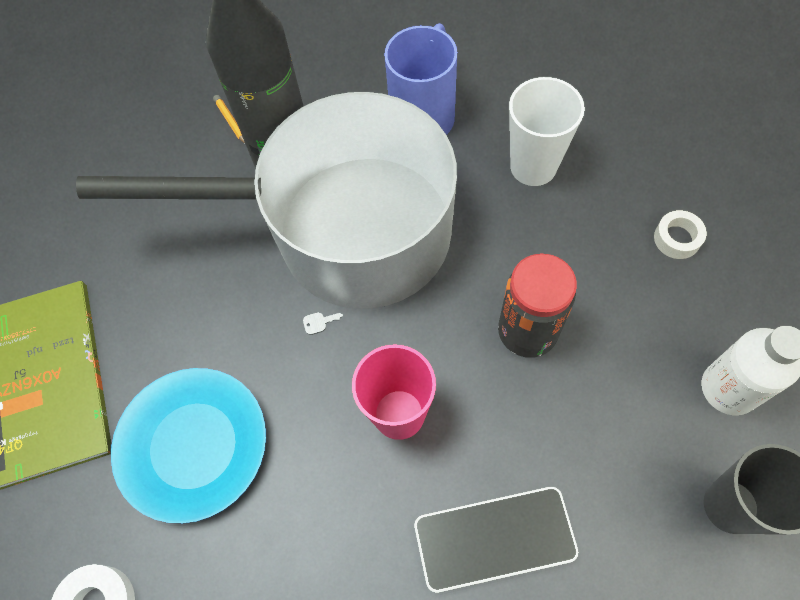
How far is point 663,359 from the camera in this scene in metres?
0.731

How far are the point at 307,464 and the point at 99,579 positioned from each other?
0.212 metres

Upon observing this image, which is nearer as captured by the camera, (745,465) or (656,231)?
(745,465)

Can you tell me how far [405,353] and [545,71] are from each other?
1.470 feet

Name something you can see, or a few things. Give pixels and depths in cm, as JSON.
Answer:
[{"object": "cup", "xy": [760, 493], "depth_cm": 65.7}, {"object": "plate", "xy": [188, 445], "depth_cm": 71.3}]

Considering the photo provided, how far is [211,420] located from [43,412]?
0.563 ft

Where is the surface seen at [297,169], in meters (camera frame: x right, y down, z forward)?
(-0.115, -0.146, 0.801)

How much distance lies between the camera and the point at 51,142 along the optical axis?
34.59 inches

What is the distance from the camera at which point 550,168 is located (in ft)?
2.583

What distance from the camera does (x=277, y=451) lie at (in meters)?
0.711

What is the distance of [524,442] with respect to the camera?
0.703 meters

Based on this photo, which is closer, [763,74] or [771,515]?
[771,515]

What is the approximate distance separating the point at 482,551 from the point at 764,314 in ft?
1.262

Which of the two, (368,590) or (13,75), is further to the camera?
(13,75)

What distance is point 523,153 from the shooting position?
76.5 cm

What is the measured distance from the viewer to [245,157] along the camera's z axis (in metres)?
0.856

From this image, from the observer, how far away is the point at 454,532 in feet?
2.179

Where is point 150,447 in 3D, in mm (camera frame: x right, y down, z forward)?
(-250, 148, 714)
